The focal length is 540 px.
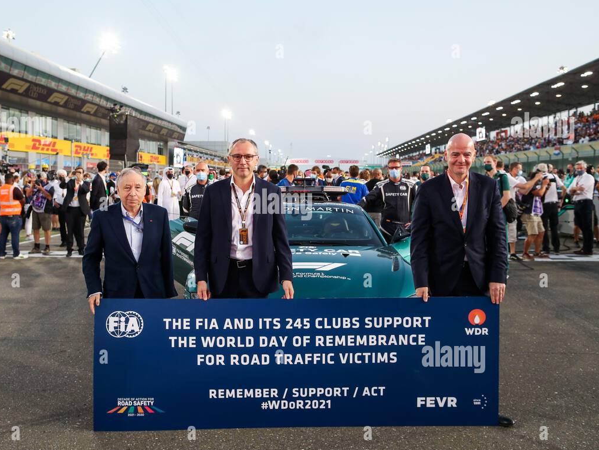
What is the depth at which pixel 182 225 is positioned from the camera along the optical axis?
702cm

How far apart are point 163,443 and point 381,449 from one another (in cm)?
138

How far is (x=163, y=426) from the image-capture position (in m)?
3.47

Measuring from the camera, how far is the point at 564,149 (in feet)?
98.8

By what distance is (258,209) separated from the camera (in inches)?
149

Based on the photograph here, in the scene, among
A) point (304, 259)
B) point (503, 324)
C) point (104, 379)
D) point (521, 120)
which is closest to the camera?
point (104, 379)

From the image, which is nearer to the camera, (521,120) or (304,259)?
(304,259)

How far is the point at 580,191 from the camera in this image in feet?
40.0

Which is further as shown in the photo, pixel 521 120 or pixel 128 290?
pixel 521 120

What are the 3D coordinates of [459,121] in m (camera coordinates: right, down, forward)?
(17.77, -11.50, 60.67)

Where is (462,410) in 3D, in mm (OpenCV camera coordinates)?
(1086, 1234, 3613)

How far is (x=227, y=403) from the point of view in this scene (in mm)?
3486

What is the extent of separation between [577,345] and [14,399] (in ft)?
17.6

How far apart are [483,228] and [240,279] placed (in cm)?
175

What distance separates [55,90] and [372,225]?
43009 millimetres

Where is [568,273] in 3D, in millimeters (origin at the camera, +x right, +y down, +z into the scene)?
(4978, 900, 10158)

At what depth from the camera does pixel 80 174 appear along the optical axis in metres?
11.7

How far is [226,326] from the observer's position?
137 inches

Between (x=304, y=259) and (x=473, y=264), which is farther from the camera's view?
(x=304, y=259)

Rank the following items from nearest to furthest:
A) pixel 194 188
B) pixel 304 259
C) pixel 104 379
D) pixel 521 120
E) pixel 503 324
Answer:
pixel 104 379
pixel 304 259
pixel 503 324
pixel 194 188
pixel 521 120

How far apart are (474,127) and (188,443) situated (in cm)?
6665

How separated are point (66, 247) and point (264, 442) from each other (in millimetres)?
11121

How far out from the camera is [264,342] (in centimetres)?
350
